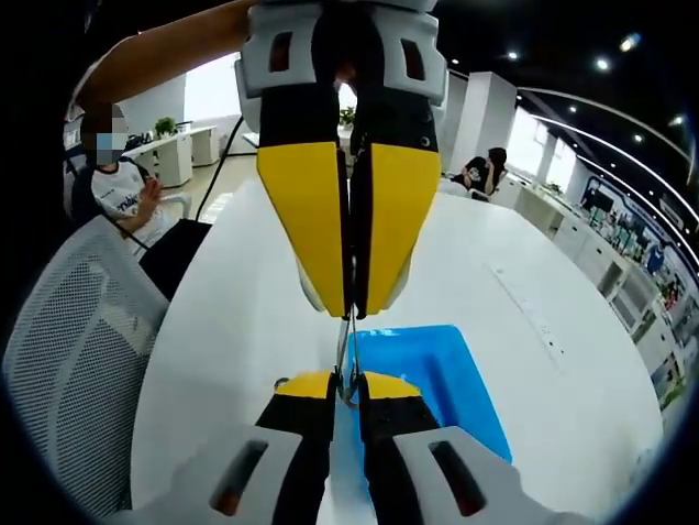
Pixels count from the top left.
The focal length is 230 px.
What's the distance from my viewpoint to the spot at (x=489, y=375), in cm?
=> Around 22.9cm.
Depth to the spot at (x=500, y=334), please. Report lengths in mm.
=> I'd say 288mm.
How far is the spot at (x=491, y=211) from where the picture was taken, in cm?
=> 78.3cm or so.
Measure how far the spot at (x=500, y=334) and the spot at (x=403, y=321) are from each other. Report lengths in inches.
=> 6.4in or so.
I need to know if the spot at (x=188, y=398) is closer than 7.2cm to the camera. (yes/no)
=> no
